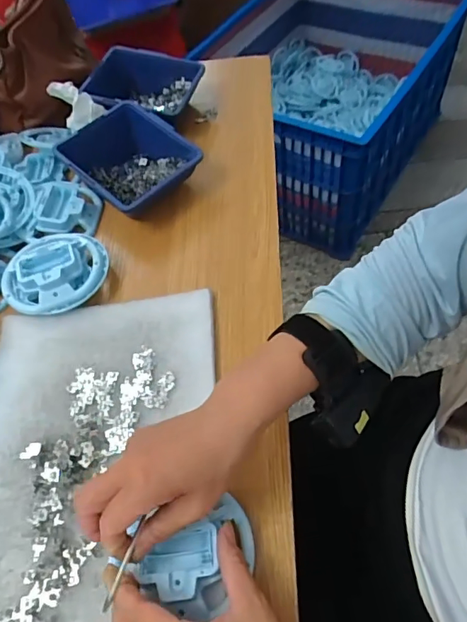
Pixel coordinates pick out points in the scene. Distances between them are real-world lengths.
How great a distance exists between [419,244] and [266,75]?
0.486 meters

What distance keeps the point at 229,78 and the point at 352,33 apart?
1102mm

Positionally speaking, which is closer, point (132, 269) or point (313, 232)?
point (132, 269)

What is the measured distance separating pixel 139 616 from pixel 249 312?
0.903ft

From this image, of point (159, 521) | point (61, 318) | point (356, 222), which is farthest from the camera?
point (356, 222)

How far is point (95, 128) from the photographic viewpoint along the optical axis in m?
0.582

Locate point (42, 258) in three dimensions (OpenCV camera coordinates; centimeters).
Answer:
(-19.8, -5.5, 49.7)

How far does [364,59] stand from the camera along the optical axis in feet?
5.331

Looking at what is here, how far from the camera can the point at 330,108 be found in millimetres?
1499

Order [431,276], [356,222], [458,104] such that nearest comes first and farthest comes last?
[431,276] → [356,222] → [458,104]

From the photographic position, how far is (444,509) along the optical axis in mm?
378

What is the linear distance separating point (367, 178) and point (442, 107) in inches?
25.96

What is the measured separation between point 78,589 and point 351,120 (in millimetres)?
1427

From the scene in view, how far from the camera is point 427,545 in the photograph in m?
0.380

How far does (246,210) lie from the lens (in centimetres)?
55.8

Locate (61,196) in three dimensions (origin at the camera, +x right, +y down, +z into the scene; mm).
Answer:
(-204, -137, 572)

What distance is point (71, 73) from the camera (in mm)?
661

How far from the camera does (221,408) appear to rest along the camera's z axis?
1.091ft

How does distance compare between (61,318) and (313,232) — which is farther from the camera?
(313,232)

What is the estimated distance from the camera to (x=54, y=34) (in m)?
0.660

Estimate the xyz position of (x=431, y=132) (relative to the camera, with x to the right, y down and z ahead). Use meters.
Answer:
(0.660, -0.594, 1.596)

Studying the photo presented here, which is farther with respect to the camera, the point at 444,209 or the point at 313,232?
the point at 313,232

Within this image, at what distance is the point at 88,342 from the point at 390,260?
28.7 cm
